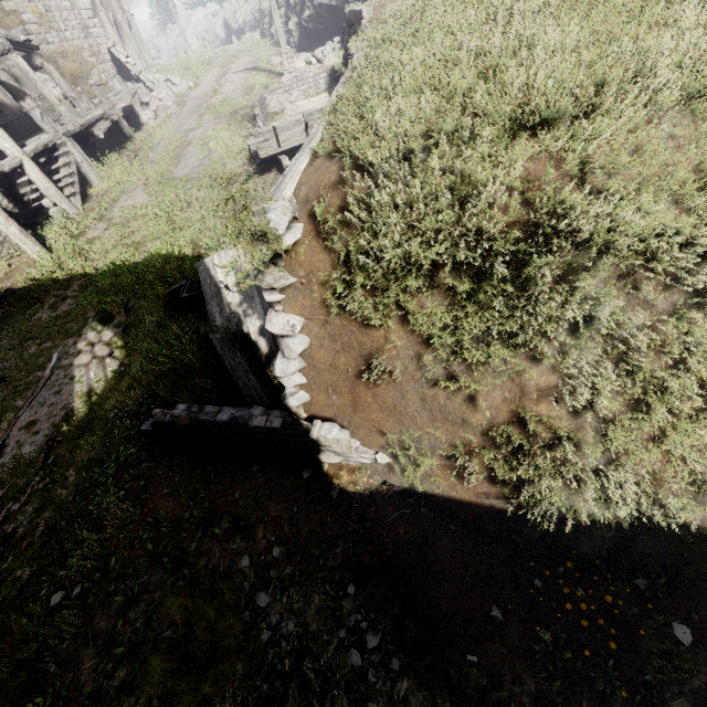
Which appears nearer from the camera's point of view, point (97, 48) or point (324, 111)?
point (324, 111)

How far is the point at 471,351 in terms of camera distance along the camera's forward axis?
3.20 meters

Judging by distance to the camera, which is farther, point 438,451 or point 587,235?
point 438,451

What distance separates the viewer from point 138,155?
587 inches

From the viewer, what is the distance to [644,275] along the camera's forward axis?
2.63 metres

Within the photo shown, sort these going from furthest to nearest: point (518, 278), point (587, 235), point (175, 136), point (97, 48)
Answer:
point (97, 48) → point (175, 136) → point (518, 278) → point (587, 235)

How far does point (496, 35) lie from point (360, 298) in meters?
2.50

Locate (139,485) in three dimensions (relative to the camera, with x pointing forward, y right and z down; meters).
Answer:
(5.11, -3.09, 1.91)

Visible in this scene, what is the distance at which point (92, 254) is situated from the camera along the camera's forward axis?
9461 mm

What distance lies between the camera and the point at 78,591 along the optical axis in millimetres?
4344

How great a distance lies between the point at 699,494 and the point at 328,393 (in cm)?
350

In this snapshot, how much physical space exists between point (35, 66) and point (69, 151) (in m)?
7.91

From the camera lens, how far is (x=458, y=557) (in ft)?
12.3

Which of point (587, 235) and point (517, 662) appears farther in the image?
point (517, 662)

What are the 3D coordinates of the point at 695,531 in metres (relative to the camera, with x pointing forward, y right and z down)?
(2.99, 2.89, 1.51)

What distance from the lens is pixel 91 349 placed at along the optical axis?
7.14 metres

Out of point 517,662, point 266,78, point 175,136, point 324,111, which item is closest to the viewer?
point 517,662

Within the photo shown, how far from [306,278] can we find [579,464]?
9.62 feet

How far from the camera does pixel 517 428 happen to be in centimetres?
332

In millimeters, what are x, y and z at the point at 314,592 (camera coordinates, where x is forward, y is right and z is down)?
(3850, -427, 2605)

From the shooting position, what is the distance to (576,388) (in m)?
3.01

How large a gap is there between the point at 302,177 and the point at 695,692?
5424mm

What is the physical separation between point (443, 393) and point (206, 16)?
7777 centimetres
